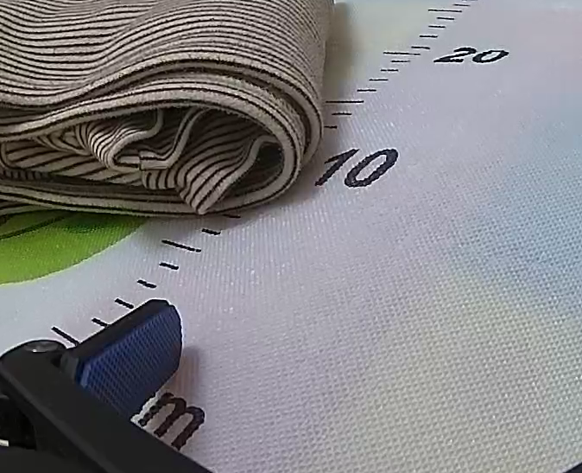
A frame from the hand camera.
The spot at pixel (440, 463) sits 12.6 cm from the camera.
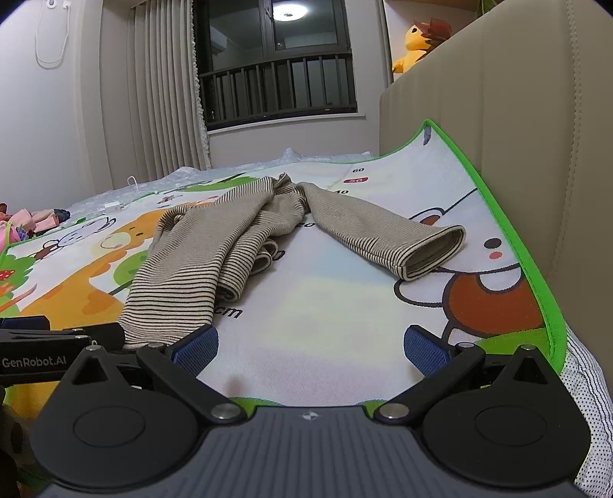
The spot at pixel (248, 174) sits 91.2 cm from the camera.
